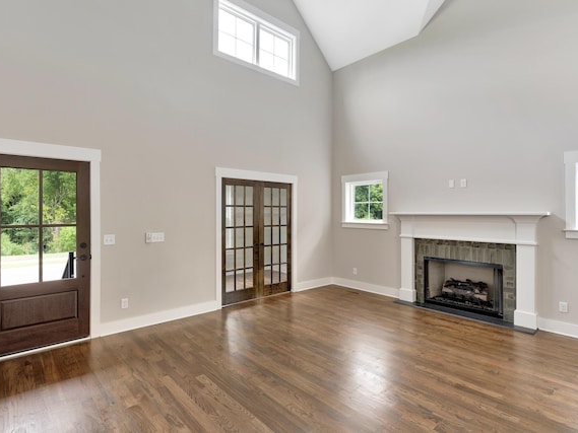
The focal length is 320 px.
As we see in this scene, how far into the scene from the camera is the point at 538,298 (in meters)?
4.18

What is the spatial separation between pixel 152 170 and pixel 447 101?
4405mm

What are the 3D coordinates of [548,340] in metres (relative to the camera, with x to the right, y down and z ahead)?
(2.96, 1.42, 3.80)

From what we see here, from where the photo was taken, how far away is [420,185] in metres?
5.31

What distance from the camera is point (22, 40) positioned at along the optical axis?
325 cm

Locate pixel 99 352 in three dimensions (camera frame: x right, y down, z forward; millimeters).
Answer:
(-1998, 1430, 3339)

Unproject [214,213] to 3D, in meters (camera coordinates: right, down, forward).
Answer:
(-1.11, -0.05, 4.80)

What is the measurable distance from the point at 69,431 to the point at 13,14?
3.89 m

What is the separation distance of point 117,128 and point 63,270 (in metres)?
1.76

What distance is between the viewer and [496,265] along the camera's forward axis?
14.7 ft

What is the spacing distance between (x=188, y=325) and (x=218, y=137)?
2699 millimetres

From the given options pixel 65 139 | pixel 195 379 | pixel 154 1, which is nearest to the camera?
pixel 195 379

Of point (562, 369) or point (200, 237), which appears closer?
point (562, 369)

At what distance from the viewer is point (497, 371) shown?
300cm

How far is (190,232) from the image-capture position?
14.9 ft

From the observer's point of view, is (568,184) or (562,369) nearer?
(562,369)

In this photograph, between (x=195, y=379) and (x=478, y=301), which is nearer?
(x=195, y=379)

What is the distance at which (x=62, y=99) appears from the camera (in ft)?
11.4

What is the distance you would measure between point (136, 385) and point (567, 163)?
17.0 feet

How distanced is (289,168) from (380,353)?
3.50 m

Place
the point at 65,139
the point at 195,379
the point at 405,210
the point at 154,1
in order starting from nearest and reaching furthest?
1. the point at 195,379
2. the point at 65,139
3. the point at 154,1
4. the point at 405,210

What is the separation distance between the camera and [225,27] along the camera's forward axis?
5030mm

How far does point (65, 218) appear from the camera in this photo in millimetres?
3535
